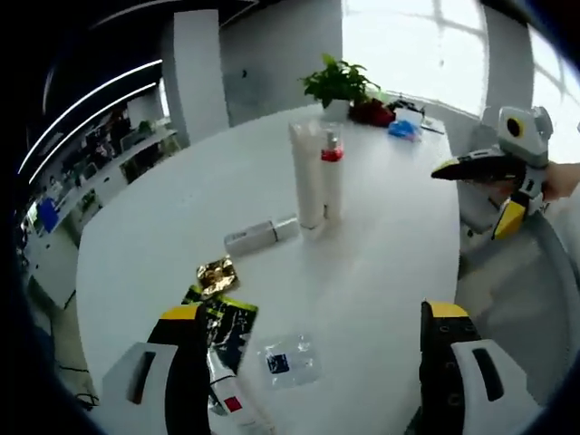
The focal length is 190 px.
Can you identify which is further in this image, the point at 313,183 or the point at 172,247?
the point at 172,247

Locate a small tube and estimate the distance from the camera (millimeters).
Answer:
[260,236], 288 millimeters

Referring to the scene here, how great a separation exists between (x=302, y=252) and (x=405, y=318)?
17.9 cm

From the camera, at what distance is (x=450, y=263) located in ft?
0.819

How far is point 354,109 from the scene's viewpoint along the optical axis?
900 millimetres

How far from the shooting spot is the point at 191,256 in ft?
0.953

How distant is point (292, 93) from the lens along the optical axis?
219.3cm

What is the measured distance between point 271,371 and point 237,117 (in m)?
3.610

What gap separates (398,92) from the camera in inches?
63.88

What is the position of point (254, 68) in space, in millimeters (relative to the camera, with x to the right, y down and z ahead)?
(-831, -2352, 2120)

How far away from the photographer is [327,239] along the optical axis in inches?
12.17

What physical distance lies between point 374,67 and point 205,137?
2373 mm

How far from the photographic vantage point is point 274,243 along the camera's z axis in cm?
30.8

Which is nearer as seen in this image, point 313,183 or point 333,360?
point 333,360

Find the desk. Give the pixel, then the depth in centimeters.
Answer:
(381,264), 26.6 centimeters

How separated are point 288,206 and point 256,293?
191 millimetres

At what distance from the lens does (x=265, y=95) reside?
7.807ft

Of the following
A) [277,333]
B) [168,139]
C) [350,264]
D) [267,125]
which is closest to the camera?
[277,333]

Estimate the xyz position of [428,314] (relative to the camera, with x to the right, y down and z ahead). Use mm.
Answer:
(64, 49, 79)
